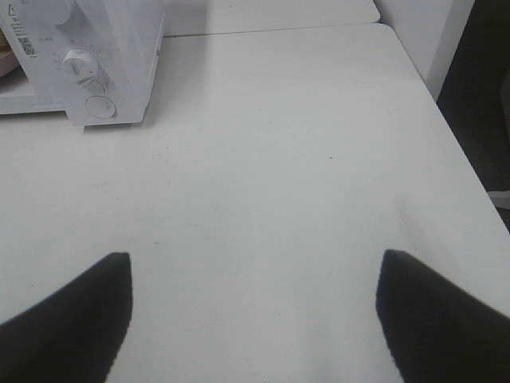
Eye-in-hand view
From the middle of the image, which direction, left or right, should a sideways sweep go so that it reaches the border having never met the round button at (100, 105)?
right

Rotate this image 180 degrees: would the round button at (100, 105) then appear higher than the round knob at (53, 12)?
yes

